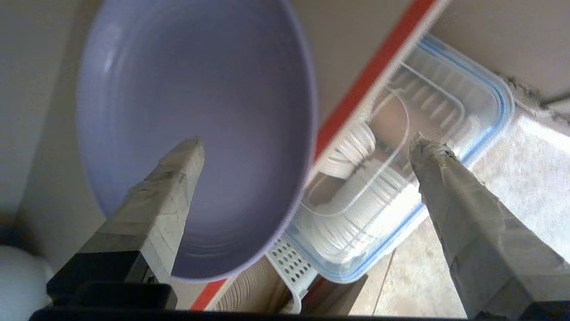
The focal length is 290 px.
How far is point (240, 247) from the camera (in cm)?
16.8
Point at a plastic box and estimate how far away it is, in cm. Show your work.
Location: (444, 99)
Edges: (308, 258), (480, 65)
Size in the image = √((480 − 308)² + (258 − 65)²) = 259 px
Physical size ≈ 29.9 cm
Depth = focal length × physical size / size in the image = 290 × 29.9 / 259 = 33.5 cm
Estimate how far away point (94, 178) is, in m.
0.22
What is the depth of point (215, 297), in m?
0.20
